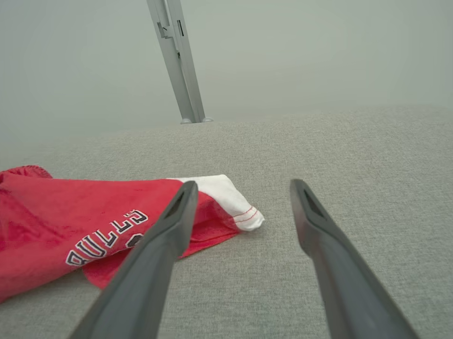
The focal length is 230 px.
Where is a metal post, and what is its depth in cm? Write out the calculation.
Position in the image: (176, 61)
Edges: (165, 64), (192, 57)
Apparent size = √((192 - 165)² + (64 - 57)²) = 28 px
Physical size ≈ 7.7 cm
Depth = focal length × physical size / apparent size = 230 × 7.7 / 28 = 63.2 cm
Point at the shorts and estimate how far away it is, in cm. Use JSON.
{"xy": [51, 226], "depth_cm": 19.6}
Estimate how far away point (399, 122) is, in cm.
33.1
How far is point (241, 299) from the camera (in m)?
0.165
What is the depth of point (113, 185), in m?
0.215
